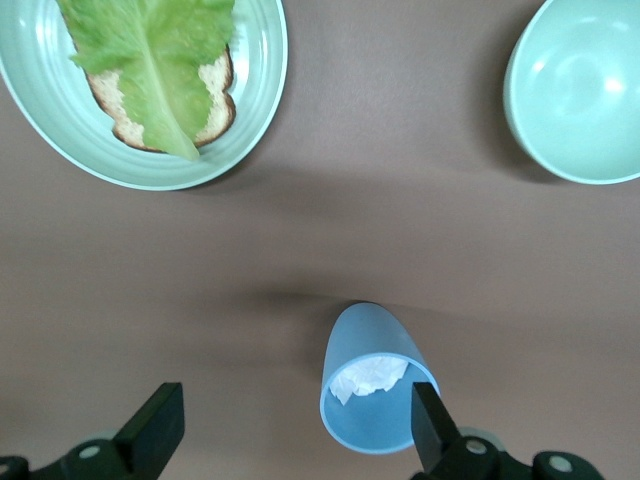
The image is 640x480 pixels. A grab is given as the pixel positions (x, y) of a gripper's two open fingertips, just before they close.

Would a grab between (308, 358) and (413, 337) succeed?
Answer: Yes

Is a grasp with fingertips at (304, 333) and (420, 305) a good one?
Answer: No

